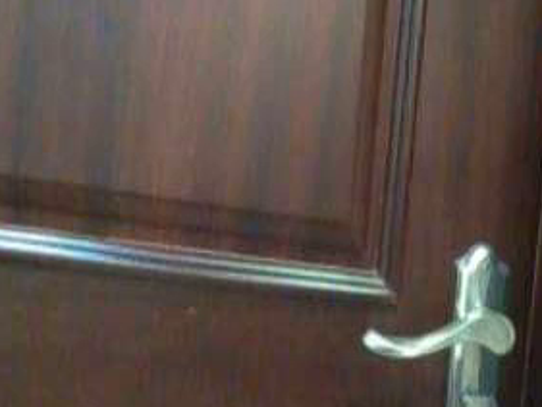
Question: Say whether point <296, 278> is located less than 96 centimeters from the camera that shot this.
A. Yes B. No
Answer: A. Yes

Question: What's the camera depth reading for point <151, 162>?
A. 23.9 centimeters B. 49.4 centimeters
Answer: B. 49.4 centimeters

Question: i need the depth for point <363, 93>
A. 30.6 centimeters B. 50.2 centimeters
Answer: B. 50.2 centimeters

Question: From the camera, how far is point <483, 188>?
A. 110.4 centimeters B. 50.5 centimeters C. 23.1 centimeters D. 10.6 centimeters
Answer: B. 50.5 centimeters

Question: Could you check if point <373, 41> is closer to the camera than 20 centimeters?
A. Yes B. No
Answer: B. No

